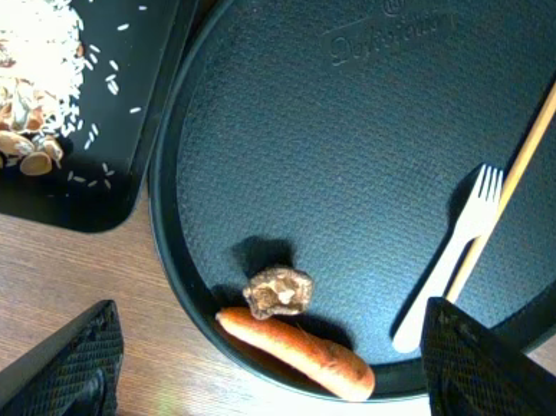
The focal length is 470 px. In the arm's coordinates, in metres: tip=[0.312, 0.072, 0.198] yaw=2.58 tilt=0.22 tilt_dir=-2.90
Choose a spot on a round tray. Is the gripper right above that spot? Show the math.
Round tray: pixel (391, 38)
Where the gripper would land: (224, 114)
Error right in the image ≈ 0.106 m
Error up in the image ≈ 0.046 m
Image right, in the arm's axes = (cos(yaw), sin(yaw)) = (cos(2.58), sin(2.58)) = (-0.846, 0.533)
Image up, in the arm's axes = (-sin(yaw), cos(yaw)) = (-0.533, -0.846)
Move = error right × image right + error up × image up = 0.106 × (-0.846, 0.533) + 0.046 × (-0.533, -0.846) = (-0.114, 0.018) m
New position = tip + move = (0.312, 0.072) + (-0.114, 0.018) = (0.198, 0.090) m
Length of the move = √((-0.114)² + 0.018²) = 0.115 m
Lined up (within 0.02 m)? 0.115 ≥ 0.02, so no
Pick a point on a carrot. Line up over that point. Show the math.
Carrot: pixel (318, 357)
Where the gripper would land: (224, 114)
Error right in the image ≈ 0.062 m
Error up in the image ≈ -0.174 m
Image right, in the arm's axes = (cos(yaw), sin(yaw)) = (cos(2.58), sin(2.58)) = (-0.846, 0.533)
Image up, in the arm's axes = (-sin(yaw), cos(yaw)) = (-0.533, -0.846)
Move = error right × image right + error up × image up = 0.062 × (-0.846, 0.533) + (-0.174) × (-0.533, -0.846) = (0.040, 0.180) m
New position = tip + move = (0.312, 0.072) + (0.040, 0.180) = (0.352, 0.252) m
Length of the move = √(0.040² + 0.180²) = 0.184 m
Already lined up (within 0.02 m)? 0.184 ≥ 0.02, so no
